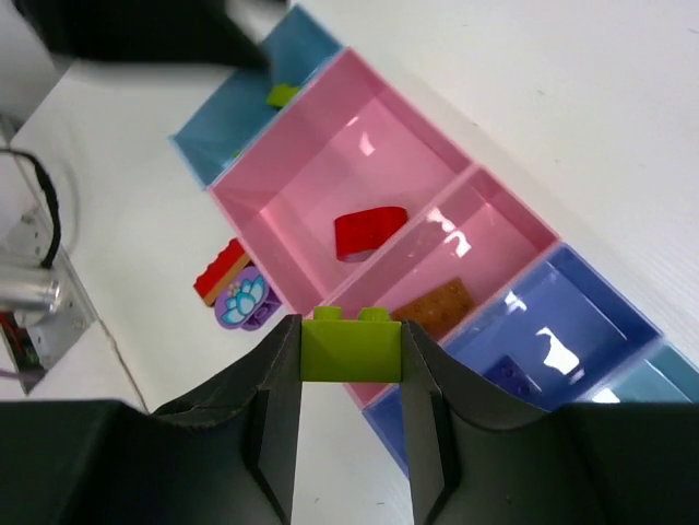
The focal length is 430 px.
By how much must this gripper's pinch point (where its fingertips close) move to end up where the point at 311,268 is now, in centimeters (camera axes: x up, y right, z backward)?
(2.1, -3.9, -24.4)

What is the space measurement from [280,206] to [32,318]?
0.343 meters

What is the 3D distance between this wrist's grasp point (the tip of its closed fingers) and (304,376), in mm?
25

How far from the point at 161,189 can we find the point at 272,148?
0.186 m

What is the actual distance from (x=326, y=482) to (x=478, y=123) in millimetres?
327

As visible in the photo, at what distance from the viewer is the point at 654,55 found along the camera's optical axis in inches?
12.78

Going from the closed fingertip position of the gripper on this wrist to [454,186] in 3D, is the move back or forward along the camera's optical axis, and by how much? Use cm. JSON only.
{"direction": "forward", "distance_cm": 13.8}

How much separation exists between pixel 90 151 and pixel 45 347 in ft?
0.803

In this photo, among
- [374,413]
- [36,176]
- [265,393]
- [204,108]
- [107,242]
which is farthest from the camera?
[36,176]

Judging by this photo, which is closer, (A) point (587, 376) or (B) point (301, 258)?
(A) point (587, 376)

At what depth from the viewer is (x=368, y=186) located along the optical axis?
1.271 feet

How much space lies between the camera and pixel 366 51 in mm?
418

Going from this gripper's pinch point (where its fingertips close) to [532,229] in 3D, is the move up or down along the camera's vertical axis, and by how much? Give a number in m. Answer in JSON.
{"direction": "up", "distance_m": 0.048}

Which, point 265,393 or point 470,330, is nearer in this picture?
point 265,393

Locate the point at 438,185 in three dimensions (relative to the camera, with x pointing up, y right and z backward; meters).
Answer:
(0.070, 0.068, -0.363)

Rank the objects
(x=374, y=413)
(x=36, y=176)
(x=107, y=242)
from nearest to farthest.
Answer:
(x=374, y=413) < (x=107, y=242) < (x=36, y=176)

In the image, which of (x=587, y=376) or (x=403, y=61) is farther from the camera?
(x=403, y=61)

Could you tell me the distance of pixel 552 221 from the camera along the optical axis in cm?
32.9

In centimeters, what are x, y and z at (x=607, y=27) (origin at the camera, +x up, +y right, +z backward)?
(19.2, 20.1, -34.1)

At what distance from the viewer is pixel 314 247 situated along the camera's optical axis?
1.299 ft

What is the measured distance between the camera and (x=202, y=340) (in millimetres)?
423

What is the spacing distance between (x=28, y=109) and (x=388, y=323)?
82.2 centimetres

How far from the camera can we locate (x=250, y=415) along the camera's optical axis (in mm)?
72

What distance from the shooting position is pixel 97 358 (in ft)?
1.520

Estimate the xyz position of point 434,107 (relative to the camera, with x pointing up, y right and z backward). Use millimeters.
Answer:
(142, 68, -381)

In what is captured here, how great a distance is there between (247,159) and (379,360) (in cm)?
27.7

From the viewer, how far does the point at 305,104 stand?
35.6cm
